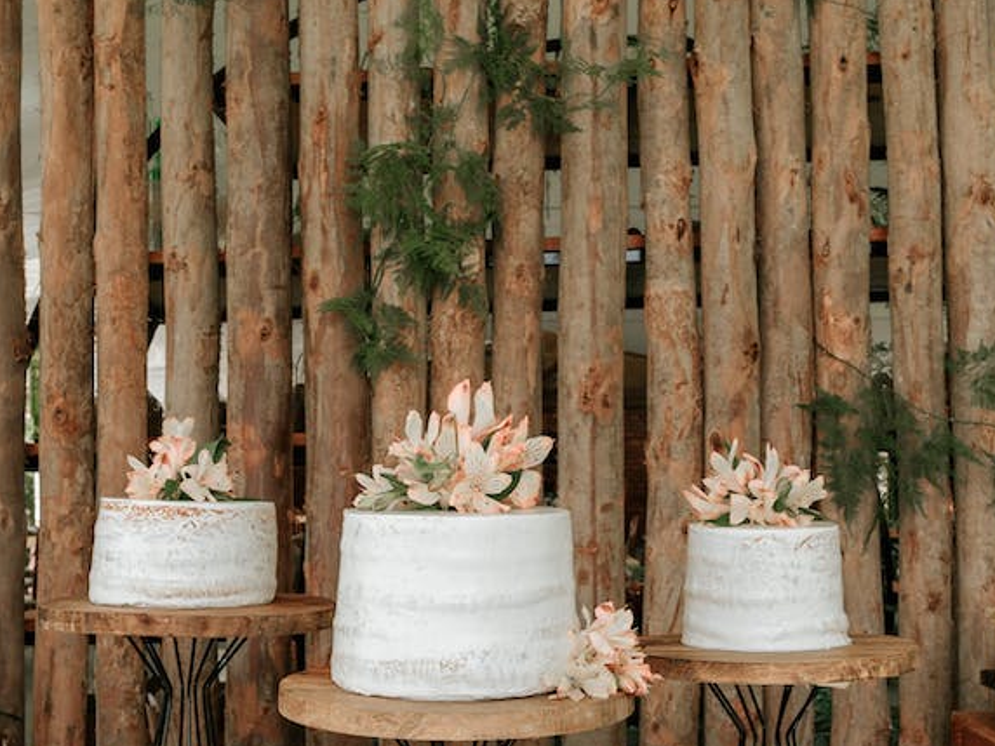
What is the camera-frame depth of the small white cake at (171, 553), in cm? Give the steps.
Opposite edges: (91, 552), (278, 555)
Actual size parallel to the image plane ≈ 28.8 cm
Apparent size = √((278 - 91)² + (555 - 552)²) = 187 px
Focal length ≈ 1330 px
Depth = focal length · actual size / apparent size = 1330 · 28.8 / 187 = 204.8 cm
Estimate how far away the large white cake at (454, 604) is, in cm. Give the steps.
Opposite edges: (333, 616), (579, 617)
Actual size parallel to the image plane ≈ 29.8 cm
Apparent size = √((579 - 333)² + (617 - 616)²) = 246 px
Depth = focal length · actual size / apparent size = 1330 · 29.8 / 246 = 161.1 cm
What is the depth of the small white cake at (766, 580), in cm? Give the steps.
Opposite edges: (684, 587), (843, 588)
Actual size parallel to the image plane ≈ 23.8 cm
Apparent size = √((843 - 684)² + (588 - 587)²) = 159 px
Depth = focal length · actual size / apparent size = 1330 · 23.8 / 159 = 199.1 cm
